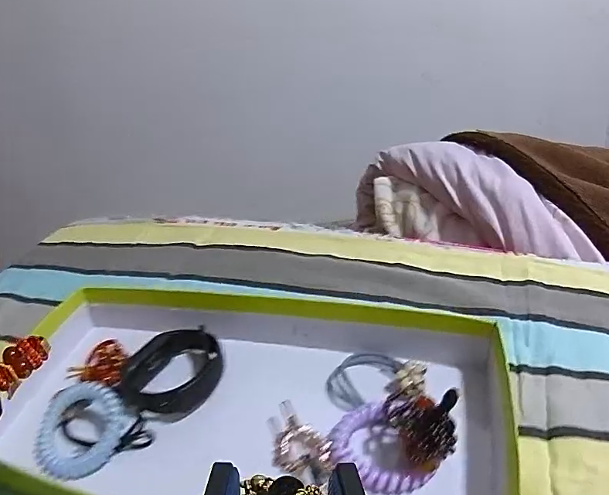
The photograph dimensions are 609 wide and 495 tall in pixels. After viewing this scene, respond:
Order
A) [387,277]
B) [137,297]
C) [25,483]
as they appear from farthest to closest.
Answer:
1. [387,277]
2. [137,297]
3. [25,483]

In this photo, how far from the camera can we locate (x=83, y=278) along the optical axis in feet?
1.279

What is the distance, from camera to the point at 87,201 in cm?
124.9

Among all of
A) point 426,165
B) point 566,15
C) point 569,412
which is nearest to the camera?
point 569,412

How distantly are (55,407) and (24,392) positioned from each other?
4.1cm

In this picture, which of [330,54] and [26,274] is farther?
[330,54]

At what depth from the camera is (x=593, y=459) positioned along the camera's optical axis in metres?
0.190

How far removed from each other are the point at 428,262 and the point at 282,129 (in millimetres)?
986

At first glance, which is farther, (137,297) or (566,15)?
(566,15)

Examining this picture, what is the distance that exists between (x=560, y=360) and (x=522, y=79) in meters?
1.370

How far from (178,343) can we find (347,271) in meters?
0.146

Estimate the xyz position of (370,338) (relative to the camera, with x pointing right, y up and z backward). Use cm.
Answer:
(3.9, -5.2, -27.3)

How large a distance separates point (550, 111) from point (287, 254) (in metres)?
1.420

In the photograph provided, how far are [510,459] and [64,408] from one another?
0.751ft

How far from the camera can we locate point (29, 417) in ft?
0.780

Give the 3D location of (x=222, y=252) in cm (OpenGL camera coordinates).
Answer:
(-6.9, -0.3, -40.3)

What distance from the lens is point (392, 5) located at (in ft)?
3.907

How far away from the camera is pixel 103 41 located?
1075 millimetres

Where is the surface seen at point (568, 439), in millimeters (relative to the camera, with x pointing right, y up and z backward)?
(140, -91, -205)

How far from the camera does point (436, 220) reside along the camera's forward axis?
24.08 inches

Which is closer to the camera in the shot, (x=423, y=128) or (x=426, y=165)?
(x=426, y=165)

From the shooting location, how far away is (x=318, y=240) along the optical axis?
16.32 inches

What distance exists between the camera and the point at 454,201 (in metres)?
0.585
